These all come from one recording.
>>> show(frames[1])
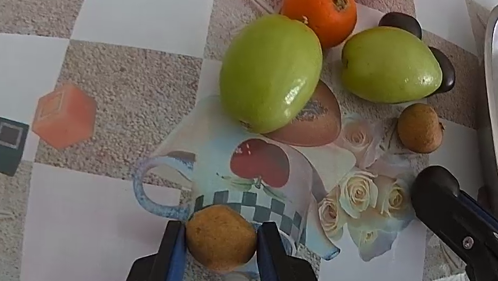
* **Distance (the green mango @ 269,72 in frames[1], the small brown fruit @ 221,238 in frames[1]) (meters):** 0.06
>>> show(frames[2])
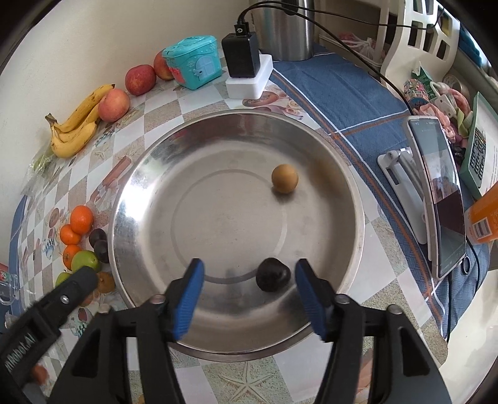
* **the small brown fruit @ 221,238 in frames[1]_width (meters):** 0.03
